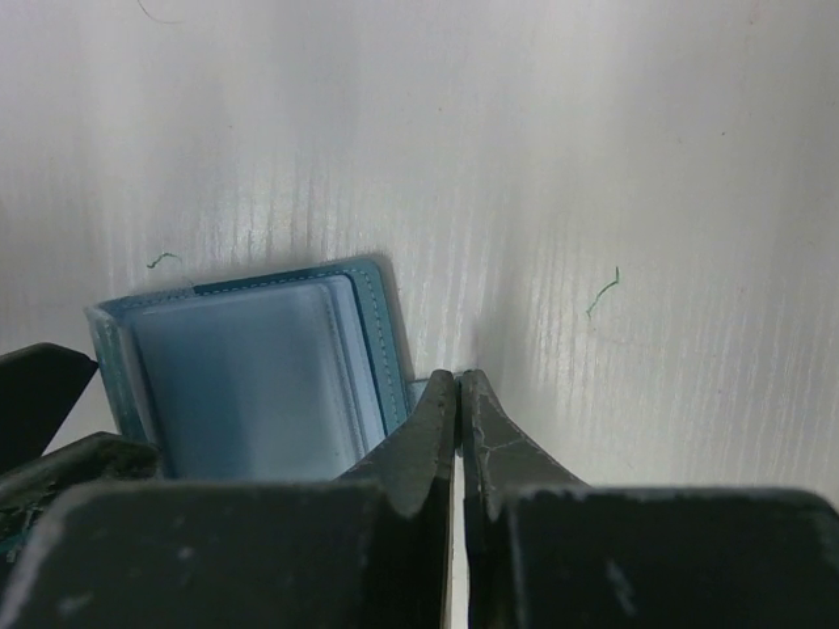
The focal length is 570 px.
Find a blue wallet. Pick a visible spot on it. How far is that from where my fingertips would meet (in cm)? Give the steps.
Where the fingertips would meet: at (459, 380), depth ≈ 15.0 cm
Blue wallet: at (249, 363), depth ≈ 17.5 cm
Forward = object depth - fingertip depth = 17.5 - 15.0 = 2.5 cm
Right of the fingertips ≈ -6.5 cm
Down from the fingertips ≈ -0.2 cm
Total distance = sqrt(forward^2 + right^2 + down^2) = sqrt(2.5^2 + (-6.5)^2 + (-0.2)^2) = 7.0 cm
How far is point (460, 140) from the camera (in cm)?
16.6
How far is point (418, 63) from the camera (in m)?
0.16
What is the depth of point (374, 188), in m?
0.17
